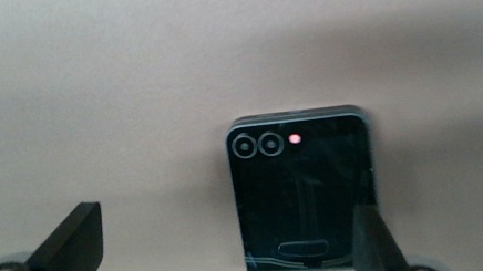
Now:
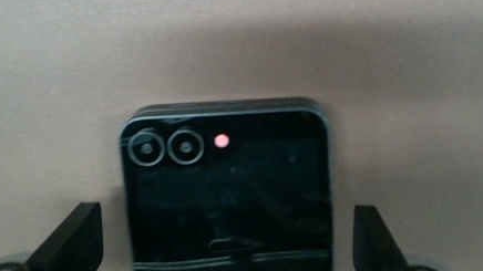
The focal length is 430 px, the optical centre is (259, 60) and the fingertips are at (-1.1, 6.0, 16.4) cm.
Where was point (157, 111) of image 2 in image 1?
[249, 120]
